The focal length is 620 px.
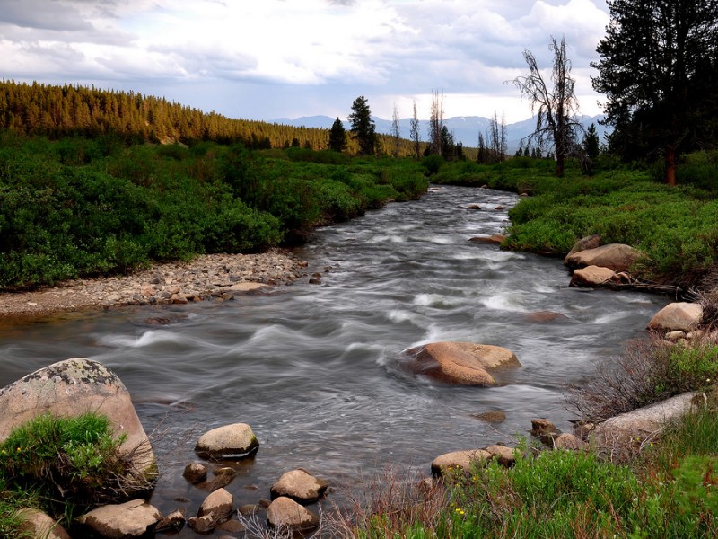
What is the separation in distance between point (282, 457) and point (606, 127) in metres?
29.3

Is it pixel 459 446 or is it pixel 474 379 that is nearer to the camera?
pixel 459 446

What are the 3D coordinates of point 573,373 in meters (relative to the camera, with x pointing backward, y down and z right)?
(-8.89, 1.48, 3.06)

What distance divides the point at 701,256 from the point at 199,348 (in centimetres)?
1013

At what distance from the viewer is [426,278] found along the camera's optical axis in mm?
16156

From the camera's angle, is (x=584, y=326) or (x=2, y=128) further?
(x=2, y=128)

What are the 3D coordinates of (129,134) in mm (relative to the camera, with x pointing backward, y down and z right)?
(-66938, -14530, -24667)

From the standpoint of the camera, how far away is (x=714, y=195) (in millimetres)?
23859

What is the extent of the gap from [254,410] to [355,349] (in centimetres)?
300

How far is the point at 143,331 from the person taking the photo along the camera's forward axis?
10.7 metres

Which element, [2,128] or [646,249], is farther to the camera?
[2,128]

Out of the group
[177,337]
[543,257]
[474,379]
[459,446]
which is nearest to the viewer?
[459,446]

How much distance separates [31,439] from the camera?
4.86 m

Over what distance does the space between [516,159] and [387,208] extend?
28047 millimetres

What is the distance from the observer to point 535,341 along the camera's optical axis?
10555 mm

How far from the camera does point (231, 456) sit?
6004 mm

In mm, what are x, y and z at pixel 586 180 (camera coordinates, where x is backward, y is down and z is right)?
(-31922, -4581, 11671)

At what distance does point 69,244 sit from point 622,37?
25.0m

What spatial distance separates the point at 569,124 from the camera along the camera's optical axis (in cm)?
3831

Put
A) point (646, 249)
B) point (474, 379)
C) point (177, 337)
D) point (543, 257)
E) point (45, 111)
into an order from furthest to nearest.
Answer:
point (45, 111) → point (543, 257) → point (646, 249) → point (177, 337) → point (474, 379)

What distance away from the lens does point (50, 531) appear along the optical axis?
433 cm

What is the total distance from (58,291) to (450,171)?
48.2m

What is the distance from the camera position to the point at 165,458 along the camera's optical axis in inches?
234
